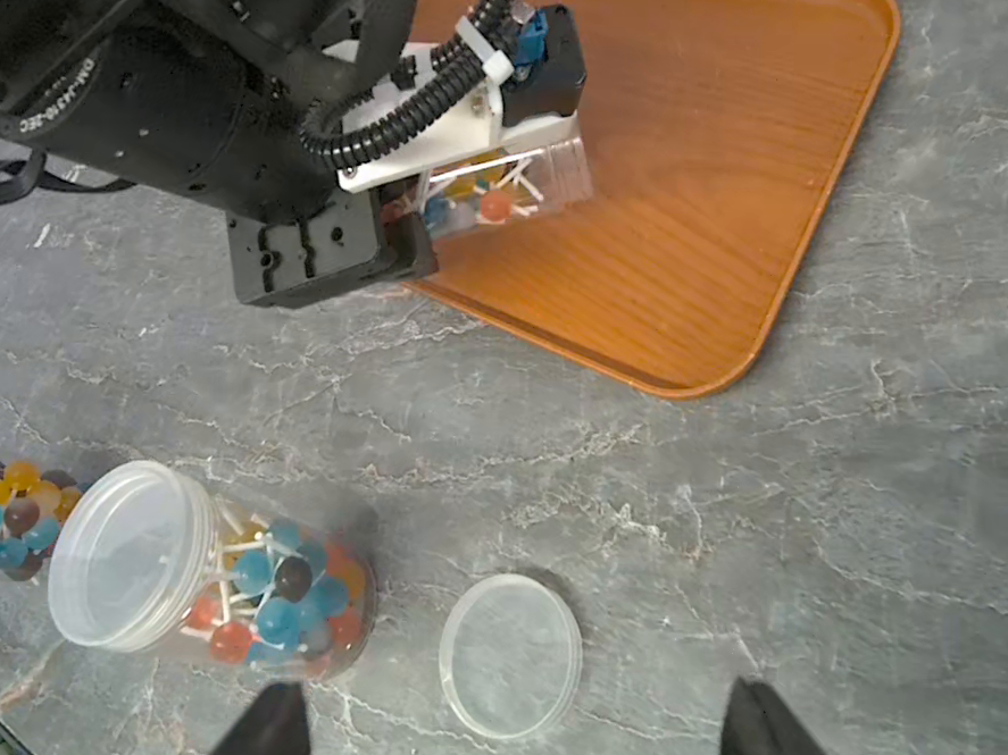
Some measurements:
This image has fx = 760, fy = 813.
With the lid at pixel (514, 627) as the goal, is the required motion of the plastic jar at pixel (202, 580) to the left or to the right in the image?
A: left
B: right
B
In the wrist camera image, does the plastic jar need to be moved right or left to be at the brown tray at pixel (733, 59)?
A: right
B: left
A
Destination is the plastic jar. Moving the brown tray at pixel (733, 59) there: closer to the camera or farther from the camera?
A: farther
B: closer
B
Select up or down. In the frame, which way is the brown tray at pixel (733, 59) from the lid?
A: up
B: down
A
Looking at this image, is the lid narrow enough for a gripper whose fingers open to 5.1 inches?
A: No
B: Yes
B
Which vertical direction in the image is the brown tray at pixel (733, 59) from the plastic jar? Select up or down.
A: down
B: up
B
